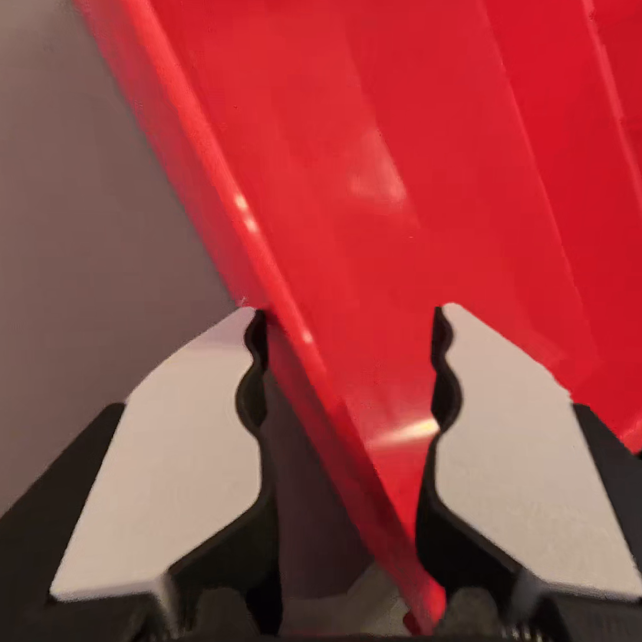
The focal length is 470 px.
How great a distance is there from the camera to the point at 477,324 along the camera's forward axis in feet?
0.375

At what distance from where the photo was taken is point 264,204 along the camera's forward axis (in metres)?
0.199

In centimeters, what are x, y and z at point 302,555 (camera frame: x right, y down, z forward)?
(-0.7, 10.5, 20.8)

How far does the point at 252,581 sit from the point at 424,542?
2.9 centimetres

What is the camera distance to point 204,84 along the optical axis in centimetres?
19.2

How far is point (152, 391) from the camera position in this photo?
0.096m

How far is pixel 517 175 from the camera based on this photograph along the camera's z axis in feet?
0.811

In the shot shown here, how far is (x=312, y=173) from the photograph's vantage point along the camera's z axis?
0.206 metres

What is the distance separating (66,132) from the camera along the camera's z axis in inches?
6.98

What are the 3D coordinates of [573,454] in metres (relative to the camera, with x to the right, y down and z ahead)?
(0.043, 0.022, 0.076)

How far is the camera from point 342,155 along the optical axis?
0.211 m

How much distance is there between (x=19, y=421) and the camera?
164 mm

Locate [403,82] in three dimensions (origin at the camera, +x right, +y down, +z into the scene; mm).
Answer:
(39, -110, 222)
